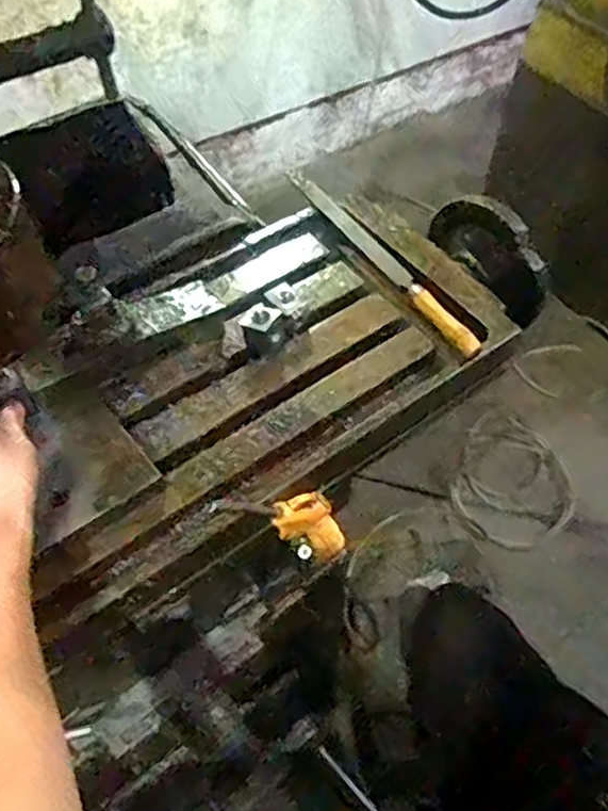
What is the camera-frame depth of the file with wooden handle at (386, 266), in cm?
63.8
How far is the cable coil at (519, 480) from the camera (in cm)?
150.8
